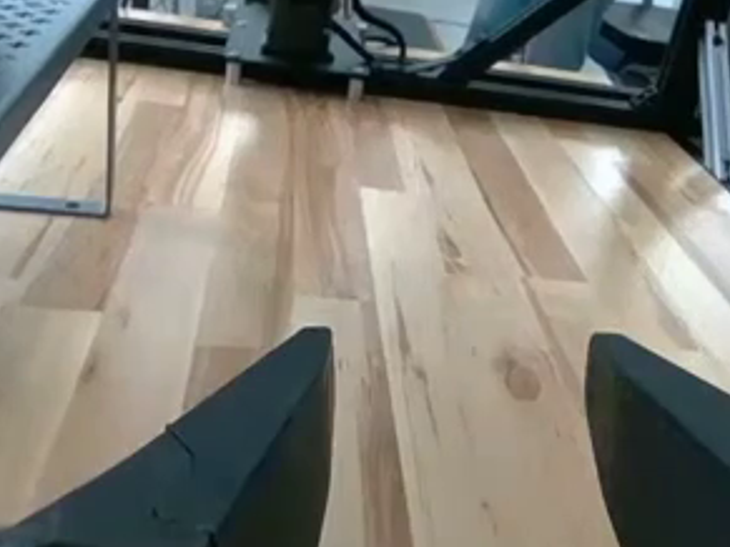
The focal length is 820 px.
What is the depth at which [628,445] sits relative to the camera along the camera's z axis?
92mm

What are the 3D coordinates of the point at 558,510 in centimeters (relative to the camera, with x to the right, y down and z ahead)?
(7.6, 9.3, 32.0)

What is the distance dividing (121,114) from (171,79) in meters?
0.102

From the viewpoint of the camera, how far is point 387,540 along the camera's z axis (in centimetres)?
29.5

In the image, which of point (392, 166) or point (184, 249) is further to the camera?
point (392, 166)

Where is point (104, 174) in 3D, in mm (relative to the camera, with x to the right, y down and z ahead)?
(-163, -63, 514)

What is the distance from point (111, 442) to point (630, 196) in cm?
45.1

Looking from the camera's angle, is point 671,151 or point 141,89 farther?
point 671,151

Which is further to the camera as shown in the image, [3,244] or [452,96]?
[452,96]

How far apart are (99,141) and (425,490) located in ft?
1.169

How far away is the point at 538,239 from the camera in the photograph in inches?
20.86

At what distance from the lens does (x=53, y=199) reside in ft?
1.549

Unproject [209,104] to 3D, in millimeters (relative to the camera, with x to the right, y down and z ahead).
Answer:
(-125, -137, 655)

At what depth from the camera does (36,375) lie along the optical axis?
34.4 centimetres

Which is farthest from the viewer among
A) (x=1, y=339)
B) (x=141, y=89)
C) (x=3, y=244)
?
(x=141, y=89)

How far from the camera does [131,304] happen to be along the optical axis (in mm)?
397

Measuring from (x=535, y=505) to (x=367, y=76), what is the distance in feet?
1.661

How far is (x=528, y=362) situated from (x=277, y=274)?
0.140 m

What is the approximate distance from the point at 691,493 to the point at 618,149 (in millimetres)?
687

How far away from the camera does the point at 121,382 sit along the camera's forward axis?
1.138 feet

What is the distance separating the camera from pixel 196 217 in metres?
0.484

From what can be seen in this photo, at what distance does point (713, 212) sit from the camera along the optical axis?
0.628 m

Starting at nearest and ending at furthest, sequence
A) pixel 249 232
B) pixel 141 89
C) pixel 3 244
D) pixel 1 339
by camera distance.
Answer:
1. pixel 1 339
2. pixel 3 244
3. pixel 249 232
4. pixel 141 89
